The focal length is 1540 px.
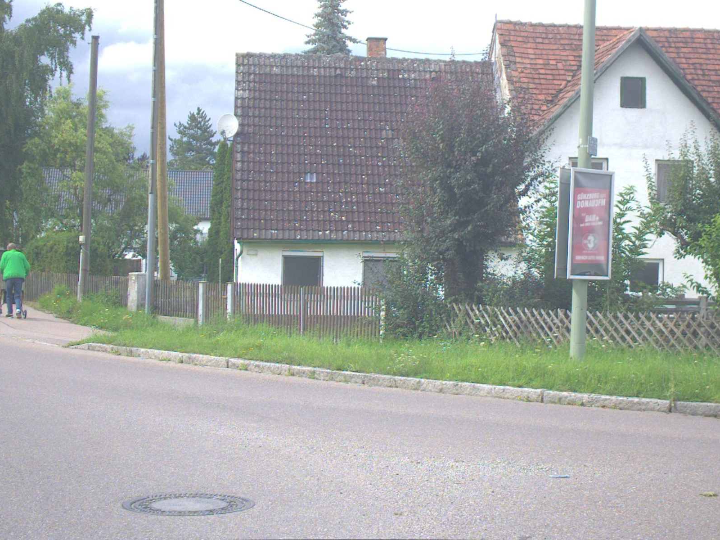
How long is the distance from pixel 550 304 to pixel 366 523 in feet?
55.9

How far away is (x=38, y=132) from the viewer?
2837 inches

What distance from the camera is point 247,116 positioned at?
41.1m

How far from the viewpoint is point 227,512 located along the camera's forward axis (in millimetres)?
9055

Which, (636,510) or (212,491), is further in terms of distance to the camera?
(212,491)

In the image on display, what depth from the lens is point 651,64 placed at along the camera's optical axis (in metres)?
40.1

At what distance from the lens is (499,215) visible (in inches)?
993

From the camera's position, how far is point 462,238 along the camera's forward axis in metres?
25.2

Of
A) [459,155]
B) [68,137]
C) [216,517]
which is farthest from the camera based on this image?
[68,137]

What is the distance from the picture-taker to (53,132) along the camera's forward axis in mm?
75325

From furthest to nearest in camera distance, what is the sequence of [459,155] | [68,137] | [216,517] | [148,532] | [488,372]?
[68,137] → [459,155] → [488,372] → [216,517] → [148,532]

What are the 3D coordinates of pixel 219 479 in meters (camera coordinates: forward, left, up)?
(10.27, 0.93, -1.38)

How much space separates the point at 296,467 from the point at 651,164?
3076cm

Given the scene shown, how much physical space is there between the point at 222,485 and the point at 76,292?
94.9 feet

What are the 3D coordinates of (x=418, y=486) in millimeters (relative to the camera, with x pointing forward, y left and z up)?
(9861, -373, -1376)

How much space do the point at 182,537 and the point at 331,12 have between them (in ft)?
176

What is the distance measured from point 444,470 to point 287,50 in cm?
3374

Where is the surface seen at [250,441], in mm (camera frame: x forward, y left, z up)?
(12217, 868, -1348)

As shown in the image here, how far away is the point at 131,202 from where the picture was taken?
221ft

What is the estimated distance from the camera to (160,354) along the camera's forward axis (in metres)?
21.1

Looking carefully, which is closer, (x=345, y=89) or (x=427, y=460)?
(x=427, y=460)

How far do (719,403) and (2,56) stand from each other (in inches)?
2259

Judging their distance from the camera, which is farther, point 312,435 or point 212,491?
point 312,435
